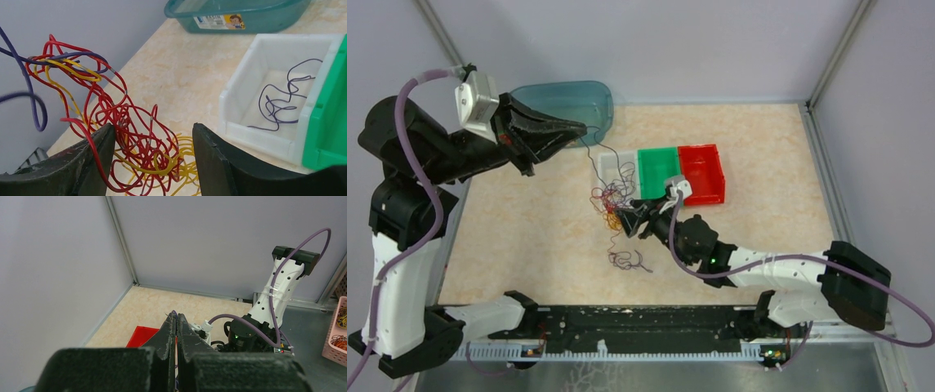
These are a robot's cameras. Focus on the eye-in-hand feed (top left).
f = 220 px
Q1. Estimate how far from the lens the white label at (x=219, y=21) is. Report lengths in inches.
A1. 20.4 inches

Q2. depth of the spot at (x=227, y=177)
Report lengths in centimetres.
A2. 7.7 centimetres

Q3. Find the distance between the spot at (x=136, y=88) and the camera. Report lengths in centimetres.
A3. 59.8 centimetres

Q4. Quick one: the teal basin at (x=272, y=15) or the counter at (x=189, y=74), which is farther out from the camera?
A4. The counter

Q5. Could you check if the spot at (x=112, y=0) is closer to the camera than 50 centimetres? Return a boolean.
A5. False

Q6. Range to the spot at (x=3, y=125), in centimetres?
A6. 56.1 centimetres

